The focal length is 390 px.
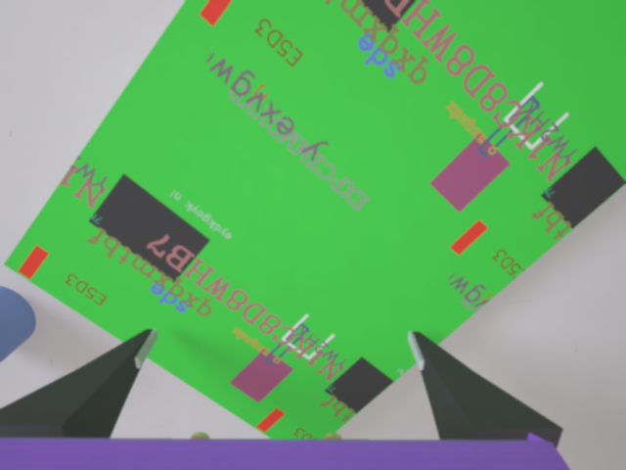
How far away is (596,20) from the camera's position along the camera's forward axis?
137 millimetres

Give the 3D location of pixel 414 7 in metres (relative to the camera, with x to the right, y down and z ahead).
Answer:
(0.035, -0.078, 0.135)

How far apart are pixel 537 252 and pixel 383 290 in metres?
0.066

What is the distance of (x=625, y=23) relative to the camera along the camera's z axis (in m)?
0.137

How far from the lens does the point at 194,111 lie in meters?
0.145

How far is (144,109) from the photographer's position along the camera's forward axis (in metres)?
0.145

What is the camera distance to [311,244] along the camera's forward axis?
0.164 m

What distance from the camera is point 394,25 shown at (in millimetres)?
136

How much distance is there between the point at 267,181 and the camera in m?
0.154

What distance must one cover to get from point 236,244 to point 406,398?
0.127 meters

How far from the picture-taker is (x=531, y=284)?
0.620 ft

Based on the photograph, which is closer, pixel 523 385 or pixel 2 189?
pixel 2 189

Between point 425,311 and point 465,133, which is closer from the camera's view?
point 465,133

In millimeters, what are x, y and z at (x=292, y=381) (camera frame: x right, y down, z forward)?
(-10, 70, 187)

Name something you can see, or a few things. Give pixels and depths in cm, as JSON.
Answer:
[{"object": "book", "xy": [332, 188], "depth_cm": 15.6}]

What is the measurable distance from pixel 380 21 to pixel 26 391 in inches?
9.59

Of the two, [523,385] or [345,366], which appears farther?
[523,385]

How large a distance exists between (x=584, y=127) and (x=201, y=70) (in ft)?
0.471
